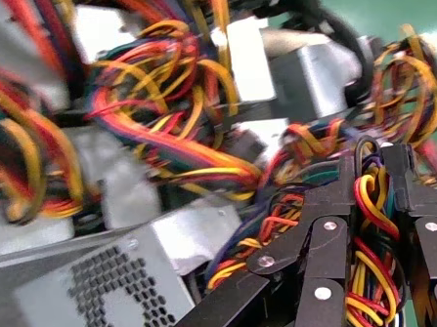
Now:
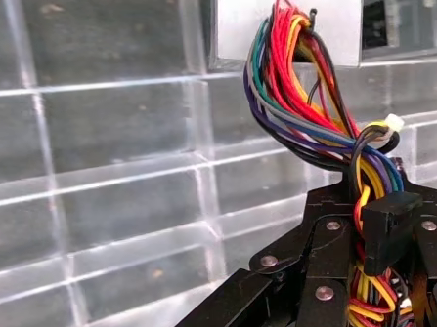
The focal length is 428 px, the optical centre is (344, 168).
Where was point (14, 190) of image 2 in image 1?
out of view
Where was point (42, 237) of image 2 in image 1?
out of view
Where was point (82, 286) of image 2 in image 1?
out of view
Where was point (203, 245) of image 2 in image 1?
out of view
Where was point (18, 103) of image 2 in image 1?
out of view
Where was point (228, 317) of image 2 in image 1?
on the gripper
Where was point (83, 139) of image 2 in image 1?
out of view
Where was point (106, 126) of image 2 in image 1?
out of view
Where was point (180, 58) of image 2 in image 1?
out of view
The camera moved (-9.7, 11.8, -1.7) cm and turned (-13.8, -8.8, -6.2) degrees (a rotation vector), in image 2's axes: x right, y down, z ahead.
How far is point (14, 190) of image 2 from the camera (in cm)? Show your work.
Match in image 1: out of view, so can't triangulate
Depth by eye ≈ 31.8 cm
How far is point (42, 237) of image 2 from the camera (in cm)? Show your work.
Match in image 1: out of view, so can't triangulate
Depth by eye ≈ 33.6 cm
